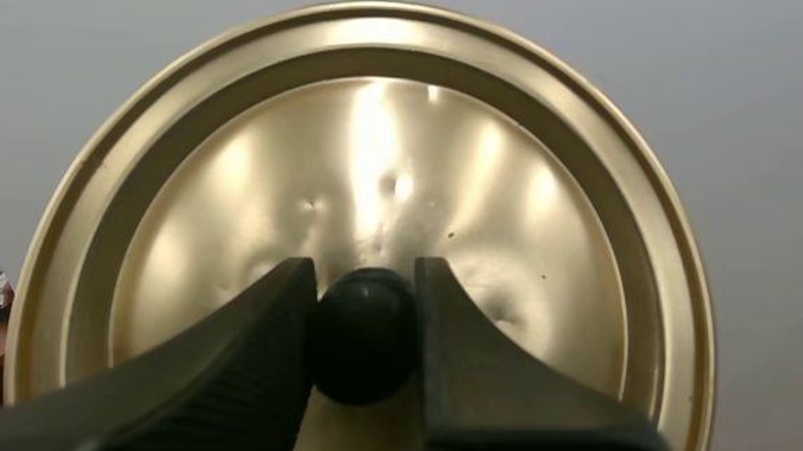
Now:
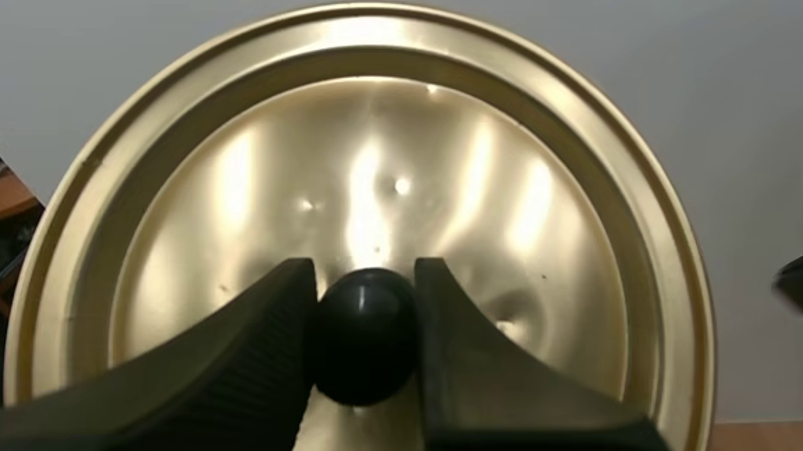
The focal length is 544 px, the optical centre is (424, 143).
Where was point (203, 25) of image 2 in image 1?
hidden
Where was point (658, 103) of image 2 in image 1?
hidden
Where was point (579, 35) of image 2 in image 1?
hidden
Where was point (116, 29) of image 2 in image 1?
hidden
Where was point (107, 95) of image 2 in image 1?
hidden
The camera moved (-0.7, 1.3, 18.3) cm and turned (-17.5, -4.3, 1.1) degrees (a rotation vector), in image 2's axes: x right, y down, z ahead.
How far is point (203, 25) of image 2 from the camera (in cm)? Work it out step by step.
In image 1: hidden, so can't triangulate
Depth ≈ 31.7 cm
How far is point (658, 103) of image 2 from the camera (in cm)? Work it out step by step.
In image 1: hidden, so can't triangulate
Depth ≈ 33.3 cm
